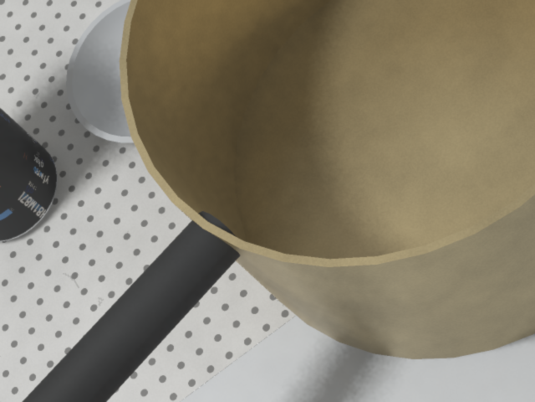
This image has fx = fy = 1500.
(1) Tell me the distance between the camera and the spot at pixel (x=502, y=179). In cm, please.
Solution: 63.3cm.
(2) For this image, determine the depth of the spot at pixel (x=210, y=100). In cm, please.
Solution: 65.7cm.
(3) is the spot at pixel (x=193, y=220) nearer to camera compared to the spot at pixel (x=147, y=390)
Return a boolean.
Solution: True
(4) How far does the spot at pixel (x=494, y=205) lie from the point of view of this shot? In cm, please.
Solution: 62.9cm.
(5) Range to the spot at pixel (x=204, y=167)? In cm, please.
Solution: 64.2cm.
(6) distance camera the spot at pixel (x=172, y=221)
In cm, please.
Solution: 68.4cm.
